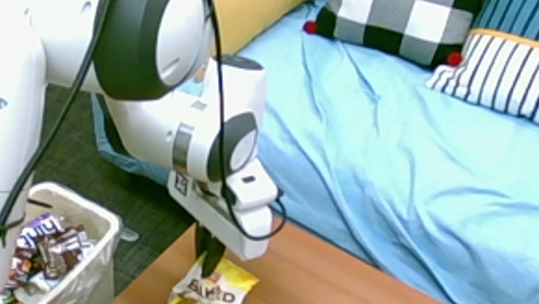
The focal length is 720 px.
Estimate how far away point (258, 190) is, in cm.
95.3
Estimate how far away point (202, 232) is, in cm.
107.5
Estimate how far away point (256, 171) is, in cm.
97.6
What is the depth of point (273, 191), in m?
0.961
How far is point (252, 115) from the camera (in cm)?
88.8
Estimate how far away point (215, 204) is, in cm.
101.7
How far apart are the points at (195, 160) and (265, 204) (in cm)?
15.9
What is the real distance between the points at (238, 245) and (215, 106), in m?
0.215
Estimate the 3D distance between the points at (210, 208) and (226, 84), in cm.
20.8
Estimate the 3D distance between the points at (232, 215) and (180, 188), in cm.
12.7
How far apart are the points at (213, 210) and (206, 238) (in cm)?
7.2
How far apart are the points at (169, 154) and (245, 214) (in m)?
0.148
